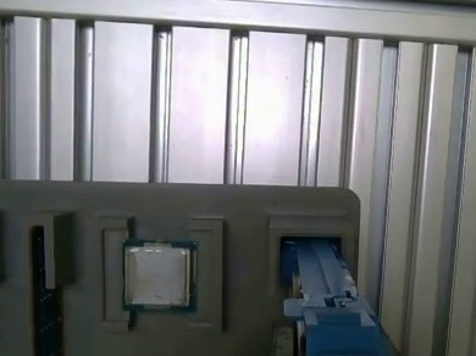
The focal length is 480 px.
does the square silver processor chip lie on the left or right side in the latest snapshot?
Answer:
left
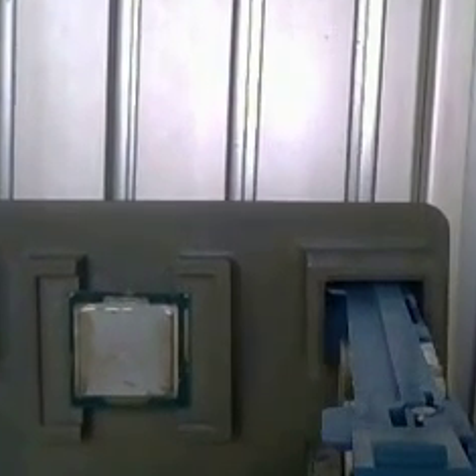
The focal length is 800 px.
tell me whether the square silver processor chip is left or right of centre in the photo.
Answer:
left
